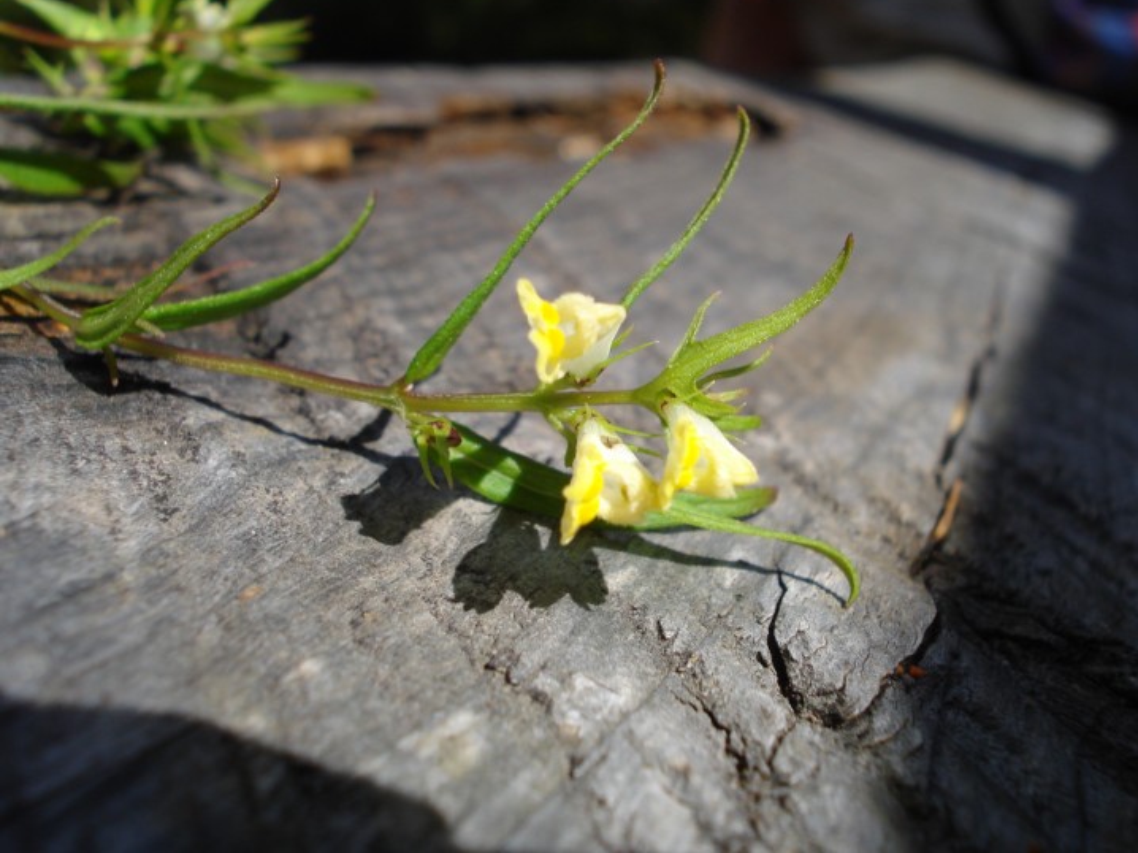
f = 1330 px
<question>What's the camera's distance to the green stem seen at 344,386? Use centimeters. A rough figure will do.</question>
<answer>13cm</answer>
<question>Need depth of the lance-shaped leaf seen at 550,484 from the camera. Use centimeters. A rough figure will do.</question>
<answer>13cm</answer>
<question>If I'm looking through this camera, how far away is the spot at pixel 99,557? Use centimeters. A rough figure will do.</question>
<answer>12cm</answer>
<question>The spot at pixel 298,500 is how far from the camera? Use centimeters. A rough figure will do.</question>
<answer>13cm</answer>
<question>Please tell me the depth of the spot at pixel 967,666 as seen from the camera. Use centimeters. A rough figure will do.</question>
<answer>13cm</answer>
<question>please estimate depth for the sunlit leaf seen at 512,251
Use centimeters. A rough figure will do.</question>
<answer>12cm</answer>
